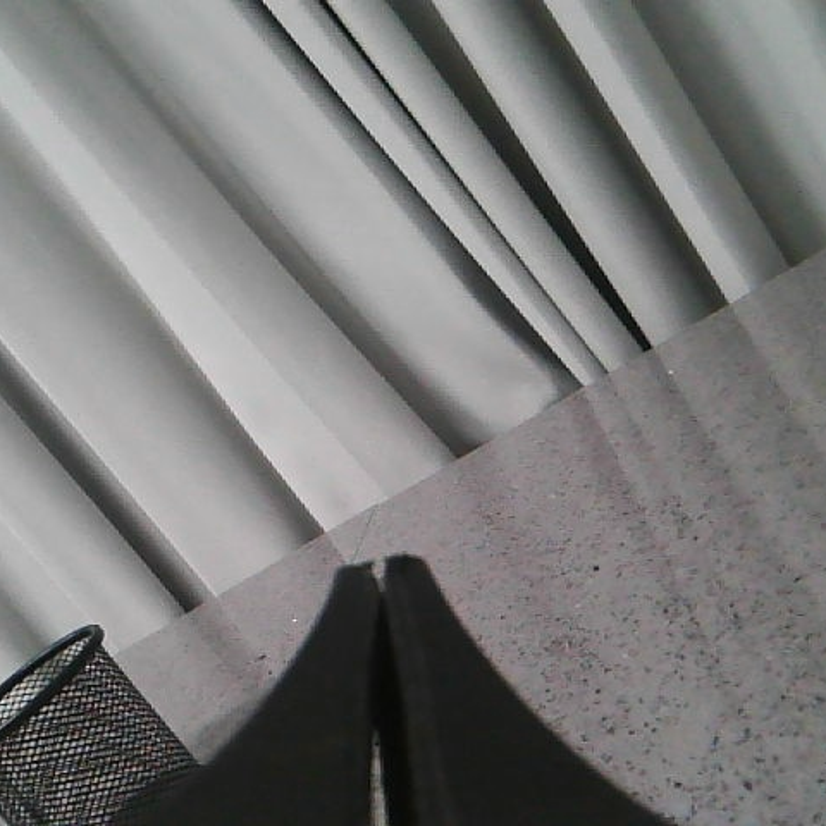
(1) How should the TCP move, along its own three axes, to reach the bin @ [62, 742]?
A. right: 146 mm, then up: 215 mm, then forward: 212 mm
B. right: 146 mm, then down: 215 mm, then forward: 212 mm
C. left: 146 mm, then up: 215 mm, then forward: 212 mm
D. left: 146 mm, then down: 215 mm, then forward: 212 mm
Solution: D. left: 146 mm, then down: 215 mm, then forward: 212 mm
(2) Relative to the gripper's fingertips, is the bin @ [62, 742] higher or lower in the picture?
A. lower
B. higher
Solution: A. lower
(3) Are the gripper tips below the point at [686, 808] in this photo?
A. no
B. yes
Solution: A. no
